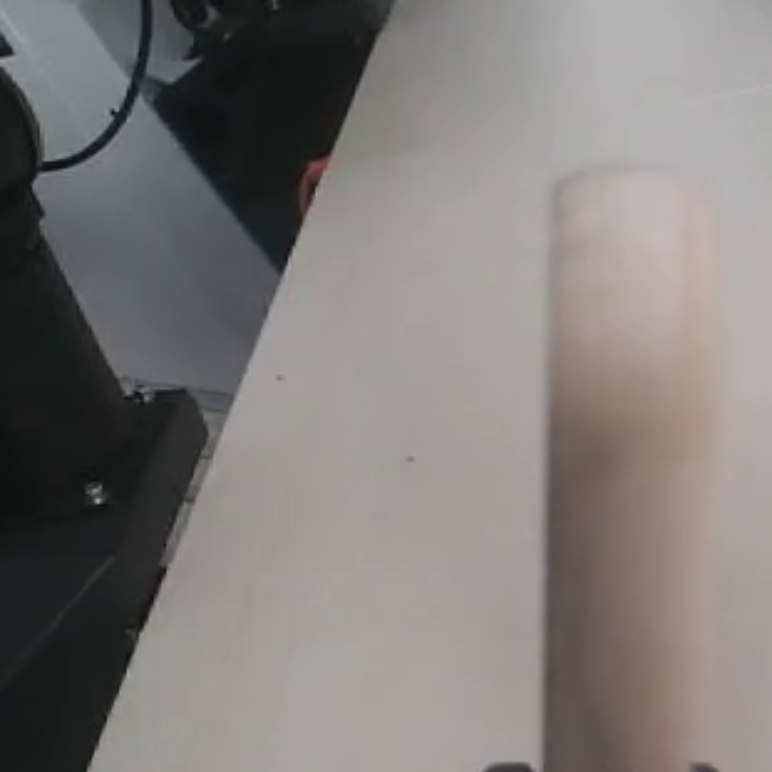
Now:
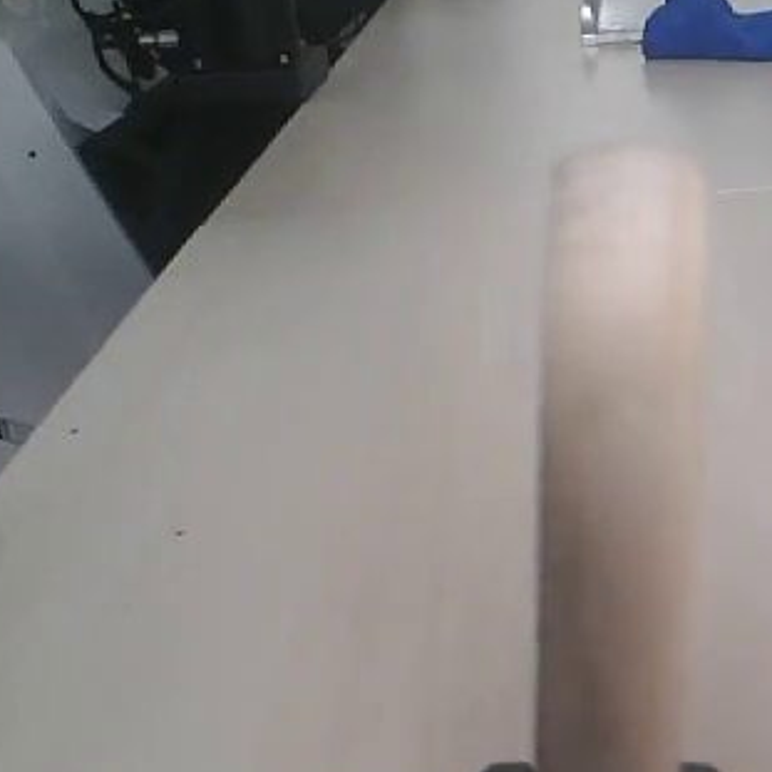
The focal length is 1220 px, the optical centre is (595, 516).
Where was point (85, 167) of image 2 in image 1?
[164, 122]
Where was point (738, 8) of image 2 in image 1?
out of view
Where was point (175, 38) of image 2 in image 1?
out of view
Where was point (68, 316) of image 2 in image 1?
[162, 269]
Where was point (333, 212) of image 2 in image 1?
[450, 141]
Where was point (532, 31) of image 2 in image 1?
out of view
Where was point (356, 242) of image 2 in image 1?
[481, 168]
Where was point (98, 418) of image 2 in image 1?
[296, 363]
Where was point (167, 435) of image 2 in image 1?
[366, 372]
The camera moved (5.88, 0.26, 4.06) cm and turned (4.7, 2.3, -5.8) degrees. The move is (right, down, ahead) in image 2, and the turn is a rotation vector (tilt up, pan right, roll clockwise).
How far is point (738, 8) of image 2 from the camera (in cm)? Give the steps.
Same point in image 1: out of view, so can't triangulate
Depth ≈ 121.5 cm
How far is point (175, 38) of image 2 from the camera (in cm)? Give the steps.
Same point in image 1: out of view, so can't triangulate
Depth ≈ 110.5 cm
